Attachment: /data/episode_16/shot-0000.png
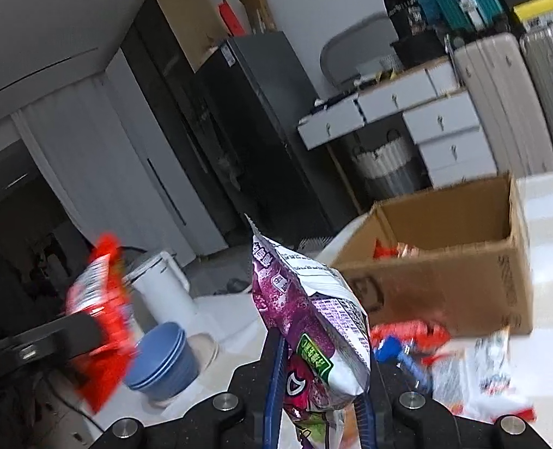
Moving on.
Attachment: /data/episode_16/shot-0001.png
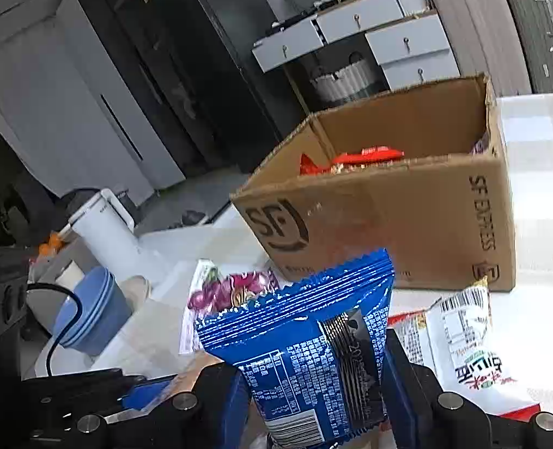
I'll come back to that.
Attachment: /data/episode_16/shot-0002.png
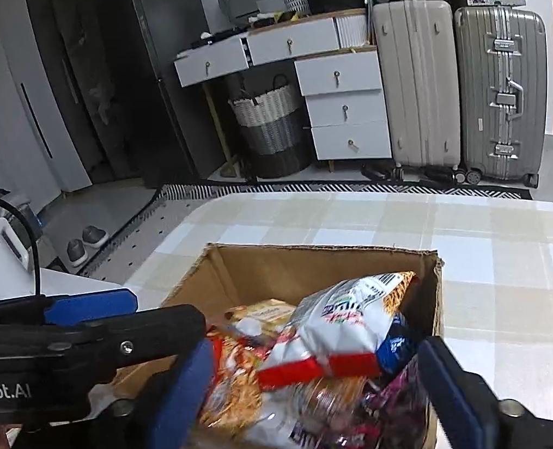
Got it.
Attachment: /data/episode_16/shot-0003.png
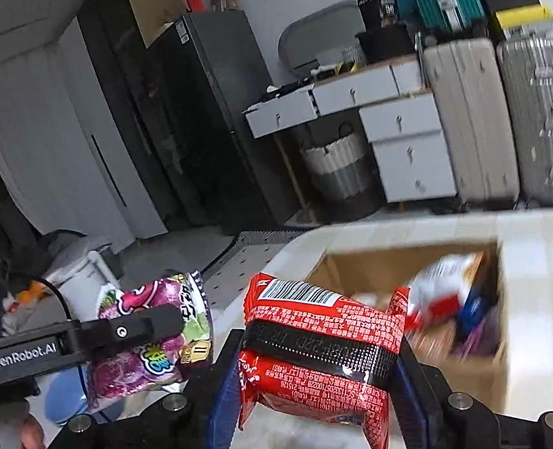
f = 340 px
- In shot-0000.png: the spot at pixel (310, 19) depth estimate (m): 2.11
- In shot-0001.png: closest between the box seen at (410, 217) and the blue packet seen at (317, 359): blue packet
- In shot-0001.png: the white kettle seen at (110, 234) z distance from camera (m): 0.96
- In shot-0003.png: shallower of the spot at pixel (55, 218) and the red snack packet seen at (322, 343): red snack packet seen at (322, 343)
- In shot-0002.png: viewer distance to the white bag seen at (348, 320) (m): 0.17
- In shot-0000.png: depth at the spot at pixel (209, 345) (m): 0.70
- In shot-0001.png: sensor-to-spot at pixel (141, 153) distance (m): 3.30
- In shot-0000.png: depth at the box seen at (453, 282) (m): 0.26
